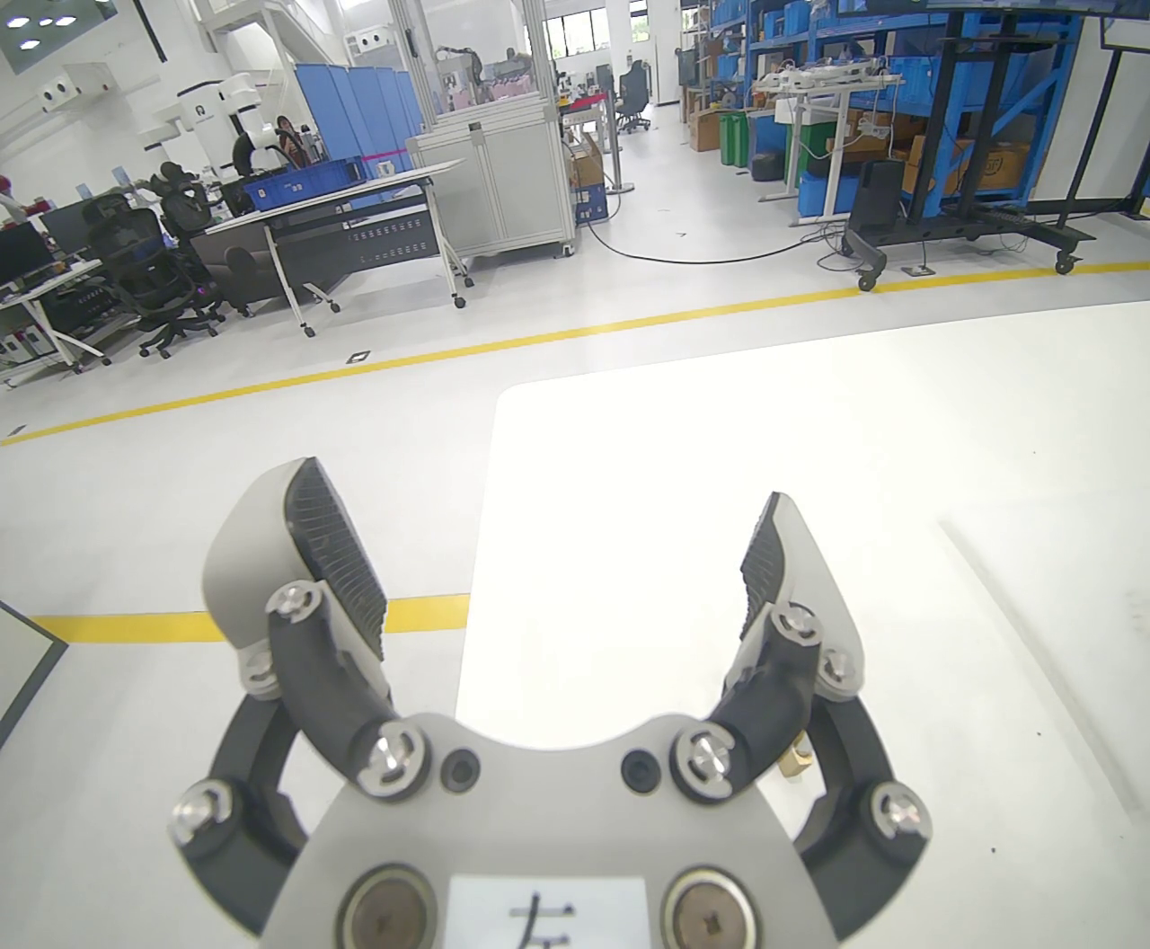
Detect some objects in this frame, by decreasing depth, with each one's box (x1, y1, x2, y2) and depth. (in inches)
1. black office chair: [617, 59, 650, 133], 233.6 in
2. blue plastic bin: [715, 54, 740, 79], 197.4 in
3. cardboard box: [689, 111, 720, 152], 195.6 in
4. cardboard box: [569, 139, 605, 188], 129.1 in
5. black office chair: [84, 202, 225, 359], 118.3 in
6. white metal cabinet: [407, 96, 575, 256], 111.2 in
7. blue plastic bin: [798, 172, 859, 217], 102.9 in
8. blue plastic bin: [243, 157, 369, 210], 92.1 in
9. cardboard box: [903, 136, 1029, 196], 82.2 in
10. black rolling stand: [843, 12, 1093, 291], 77.7 in
11. blue plastic bin: [852, 54, 1027, 110], 75.9 in
12. white folding table: [456, 303, 1150, 949], 14.3 in

